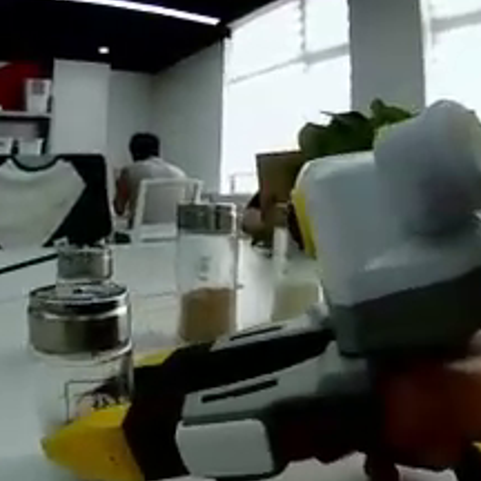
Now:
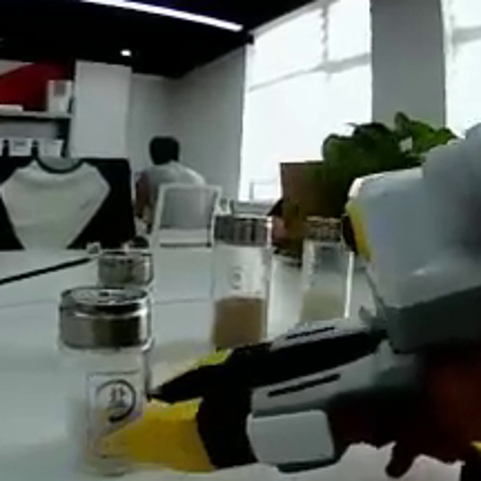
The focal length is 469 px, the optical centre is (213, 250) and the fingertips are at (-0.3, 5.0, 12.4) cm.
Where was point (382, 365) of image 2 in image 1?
[328, 369]
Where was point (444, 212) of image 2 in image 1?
[400, 199]
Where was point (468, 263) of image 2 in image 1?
[427, 256]
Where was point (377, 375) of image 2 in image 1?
[322, 380]
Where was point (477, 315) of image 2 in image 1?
[437, 312]
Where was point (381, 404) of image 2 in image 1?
[327, 410]
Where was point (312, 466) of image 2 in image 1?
[255, 478]
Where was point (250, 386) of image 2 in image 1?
[188, 390]
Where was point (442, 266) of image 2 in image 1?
[397, 258]
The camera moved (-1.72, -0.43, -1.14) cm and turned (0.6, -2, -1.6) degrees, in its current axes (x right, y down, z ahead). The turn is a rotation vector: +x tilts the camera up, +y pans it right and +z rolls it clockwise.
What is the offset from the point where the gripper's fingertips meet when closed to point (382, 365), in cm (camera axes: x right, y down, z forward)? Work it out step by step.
Same point in image 1: (328, 369)
Lens distortion: too large to triangulate
Depth by eye: about 15.3 cm
Right of the camera: about 5.9 cm
Down from the camera: about 4.0 cm
From the fingertips = (right, down, depth) - fingertips = (5.9, 4.0, 15.3) - (-0.3, 5.0, 12.4) = (6.2, -1.0, 2.9) cm
Between the fingers? no
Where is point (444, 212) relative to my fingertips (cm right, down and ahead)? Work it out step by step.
Same point in image 1: (400, 199)
Lens distortion: too large to triangulate
Depth by eye: about 14.2 cm
Right of the camera: about 7.7 cm
Down from the camera: about -1.2 cm
From the fingertips = (right, down, depth) - fingertips = (7.7, -1.2, 14.2) - (-0.3, 5.0, 12.4) = (8.0, -6.2, 1.8) cm
Between the fingers? no
